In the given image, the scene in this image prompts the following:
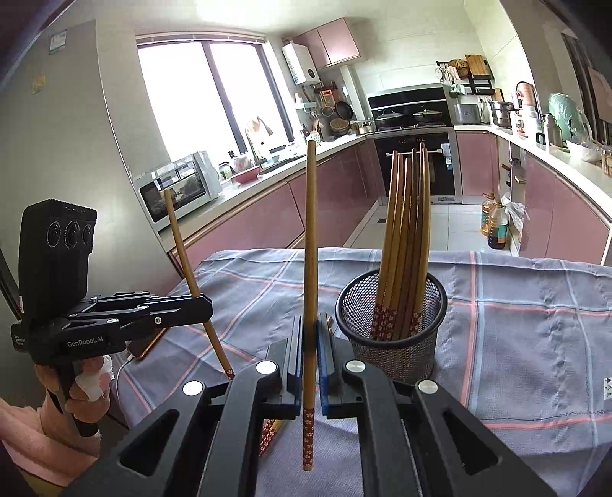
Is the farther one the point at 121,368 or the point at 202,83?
the point at 202,83

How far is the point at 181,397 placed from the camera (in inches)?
2.33

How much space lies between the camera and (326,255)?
424mm

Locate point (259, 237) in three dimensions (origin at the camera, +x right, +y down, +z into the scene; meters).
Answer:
(-0.218, -0.125, 1.050)

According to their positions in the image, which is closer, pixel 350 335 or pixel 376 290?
pixel 350 335

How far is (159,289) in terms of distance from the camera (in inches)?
23.64

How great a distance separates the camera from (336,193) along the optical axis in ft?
5.450

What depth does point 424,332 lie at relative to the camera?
13.5 cm

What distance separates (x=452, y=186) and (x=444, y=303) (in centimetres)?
231.8

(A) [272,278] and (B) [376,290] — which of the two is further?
(A) [272,278]

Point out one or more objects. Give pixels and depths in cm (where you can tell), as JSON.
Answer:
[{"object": "cup", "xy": [394, 344], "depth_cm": 13.7}, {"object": "phone", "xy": [147, 344]}]

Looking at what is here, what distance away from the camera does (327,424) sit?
0.605 ft

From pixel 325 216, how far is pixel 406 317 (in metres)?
1.404

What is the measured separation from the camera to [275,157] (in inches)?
69.97

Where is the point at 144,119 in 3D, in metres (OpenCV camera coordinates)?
(-0.964, -0.862, 0.934)

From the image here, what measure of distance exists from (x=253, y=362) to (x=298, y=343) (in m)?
0.217

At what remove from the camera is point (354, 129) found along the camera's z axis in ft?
7.710

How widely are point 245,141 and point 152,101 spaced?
34.74 inches
